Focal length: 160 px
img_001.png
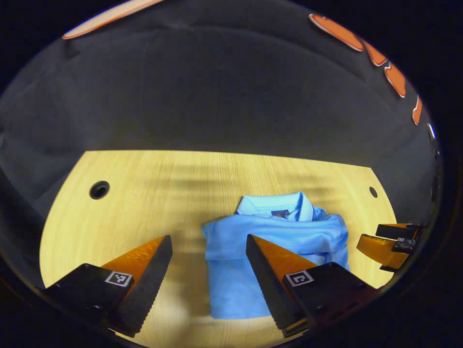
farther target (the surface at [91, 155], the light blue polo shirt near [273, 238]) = The surface at [91, 155].
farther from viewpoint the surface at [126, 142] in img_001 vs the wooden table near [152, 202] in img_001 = The surface at [126, 142] in img_001.
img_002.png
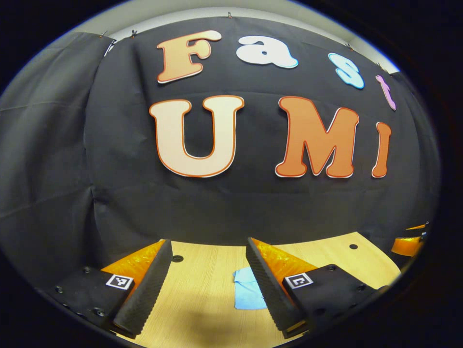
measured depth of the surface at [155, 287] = 7.2 cm.
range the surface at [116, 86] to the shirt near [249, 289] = 107.5 cm.
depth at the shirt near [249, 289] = 37.5 cm.
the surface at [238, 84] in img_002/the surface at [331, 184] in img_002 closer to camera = The surface at [238, 84] in img_002.
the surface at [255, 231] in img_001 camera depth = 24.0 cm.
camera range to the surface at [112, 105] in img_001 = 20.8 cm.
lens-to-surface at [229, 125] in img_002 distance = 50.6 cm.
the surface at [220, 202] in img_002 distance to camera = 58.8 cm.
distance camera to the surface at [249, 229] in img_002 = 62.7 cm.
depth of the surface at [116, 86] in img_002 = 44.9 cm.
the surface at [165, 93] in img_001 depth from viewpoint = 21.3 cm.
